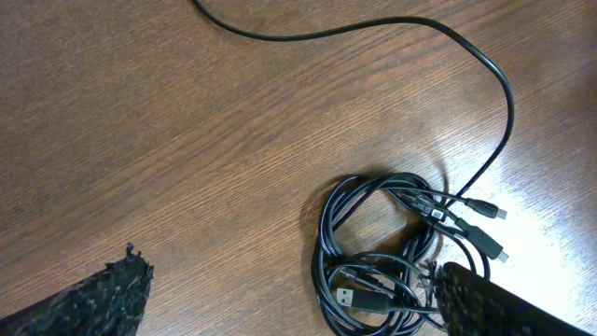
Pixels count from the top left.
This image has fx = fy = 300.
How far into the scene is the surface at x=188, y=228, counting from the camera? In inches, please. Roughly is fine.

9 inches

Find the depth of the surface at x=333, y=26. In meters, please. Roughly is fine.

0.23 meters

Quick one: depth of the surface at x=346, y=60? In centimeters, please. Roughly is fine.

23 centimeters

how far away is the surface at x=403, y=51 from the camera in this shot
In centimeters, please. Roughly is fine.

24 centimeters

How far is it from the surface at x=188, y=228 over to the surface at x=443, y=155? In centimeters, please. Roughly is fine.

21 centimeters

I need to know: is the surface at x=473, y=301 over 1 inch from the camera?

yes

